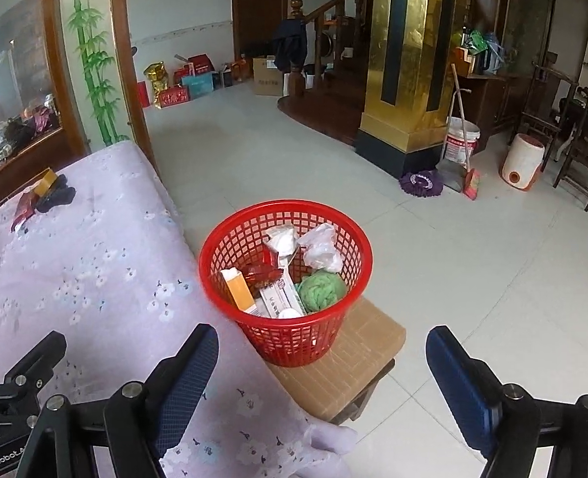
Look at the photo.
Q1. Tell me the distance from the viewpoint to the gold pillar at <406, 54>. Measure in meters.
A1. 1.449 m

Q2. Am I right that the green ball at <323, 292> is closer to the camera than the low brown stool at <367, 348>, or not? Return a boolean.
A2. true

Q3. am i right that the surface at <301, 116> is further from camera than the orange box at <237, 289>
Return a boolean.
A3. true

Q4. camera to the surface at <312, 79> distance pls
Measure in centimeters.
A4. 293.6 cm

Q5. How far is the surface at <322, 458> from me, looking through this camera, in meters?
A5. 0.261 m

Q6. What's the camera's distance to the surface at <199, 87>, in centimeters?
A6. 369.9 cm

